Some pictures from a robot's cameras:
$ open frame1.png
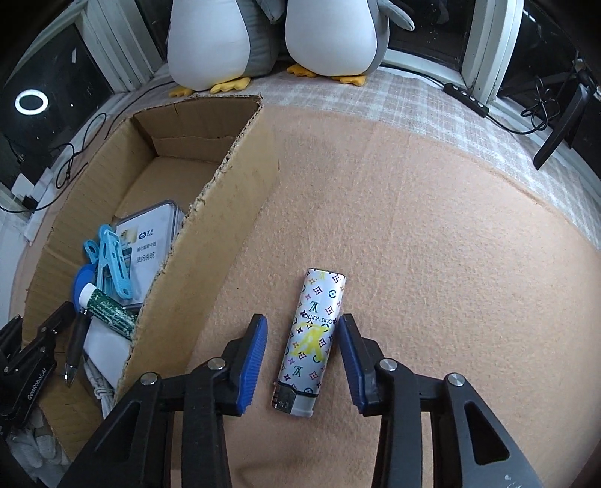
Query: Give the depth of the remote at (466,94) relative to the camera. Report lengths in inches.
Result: About 7.4 inches.
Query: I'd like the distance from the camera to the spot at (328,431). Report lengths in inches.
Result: About 4.1 inches.
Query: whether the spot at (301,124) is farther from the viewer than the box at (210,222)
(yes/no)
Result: Yes.
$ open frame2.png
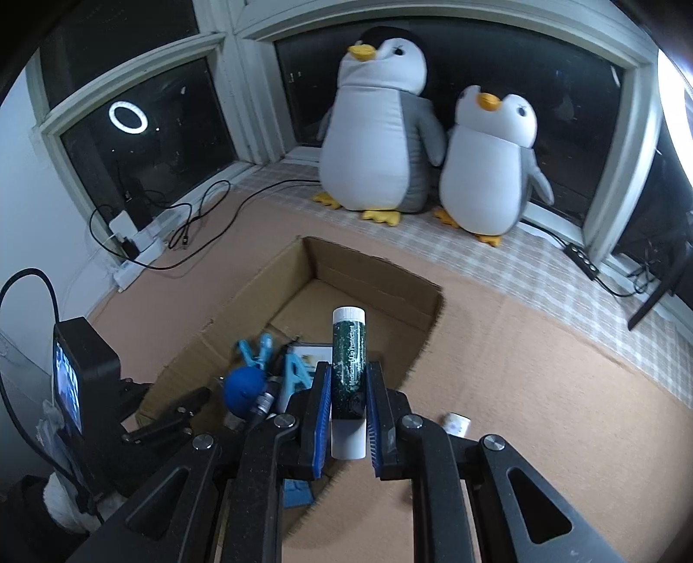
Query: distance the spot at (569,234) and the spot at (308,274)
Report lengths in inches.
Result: About 15.9 inches.
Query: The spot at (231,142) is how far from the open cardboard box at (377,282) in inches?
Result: About 22.3 inches.
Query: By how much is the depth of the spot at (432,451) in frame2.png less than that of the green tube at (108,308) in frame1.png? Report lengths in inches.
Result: 1.3 inches.
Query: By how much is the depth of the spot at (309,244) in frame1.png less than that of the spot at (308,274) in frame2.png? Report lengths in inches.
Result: 6.5 inches.
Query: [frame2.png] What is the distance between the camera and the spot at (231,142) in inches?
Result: About 21.1 inches.
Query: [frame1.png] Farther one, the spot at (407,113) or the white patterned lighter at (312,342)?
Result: The spot at (407,113).
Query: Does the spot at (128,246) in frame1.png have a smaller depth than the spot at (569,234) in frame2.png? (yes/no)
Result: Yes.
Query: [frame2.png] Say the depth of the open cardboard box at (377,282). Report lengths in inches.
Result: About 10.2 inches.
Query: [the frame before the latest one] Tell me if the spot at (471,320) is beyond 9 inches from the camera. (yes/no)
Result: No.
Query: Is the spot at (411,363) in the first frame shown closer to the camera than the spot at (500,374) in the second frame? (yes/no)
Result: Yes.
